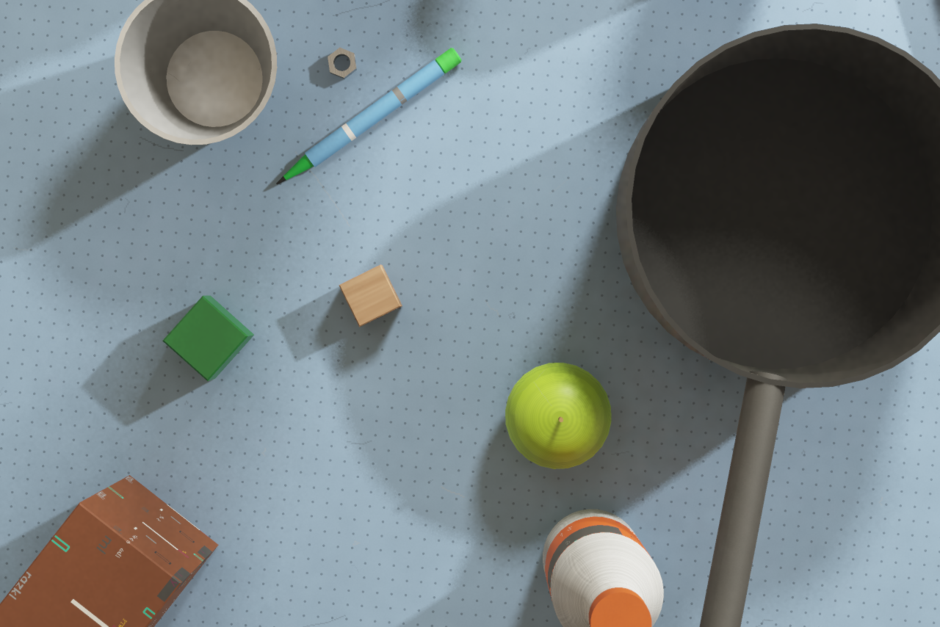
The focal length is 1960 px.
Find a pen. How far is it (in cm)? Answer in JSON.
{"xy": [374, 113], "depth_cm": 117.9}
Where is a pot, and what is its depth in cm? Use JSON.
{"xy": [786, 234], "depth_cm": 118.6}
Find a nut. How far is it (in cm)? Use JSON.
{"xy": [333, 58], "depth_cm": 118.0}
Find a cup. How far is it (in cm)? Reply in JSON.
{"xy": [195, 67], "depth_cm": 118.5}
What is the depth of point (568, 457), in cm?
114.3
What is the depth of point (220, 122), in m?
1.185
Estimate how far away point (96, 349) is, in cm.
119.1
